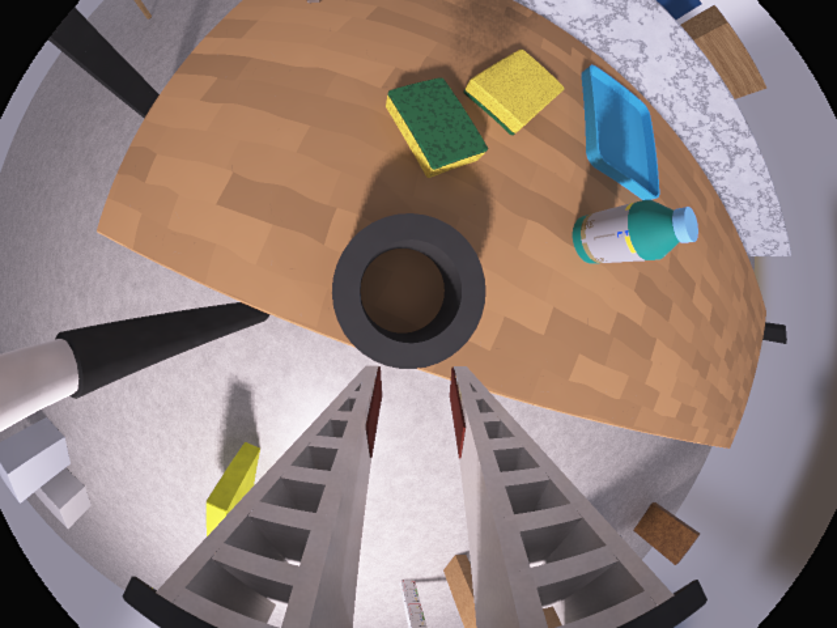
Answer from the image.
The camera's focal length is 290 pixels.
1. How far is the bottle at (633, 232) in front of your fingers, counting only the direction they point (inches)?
5.3 inches
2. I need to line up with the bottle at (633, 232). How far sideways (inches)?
Right 7.6 inches
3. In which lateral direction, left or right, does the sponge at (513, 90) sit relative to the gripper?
Right
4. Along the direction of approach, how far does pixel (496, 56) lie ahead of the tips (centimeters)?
26.9 centimeters
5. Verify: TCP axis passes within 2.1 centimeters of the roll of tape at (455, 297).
No
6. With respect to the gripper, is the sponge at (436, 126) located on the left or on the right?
Right
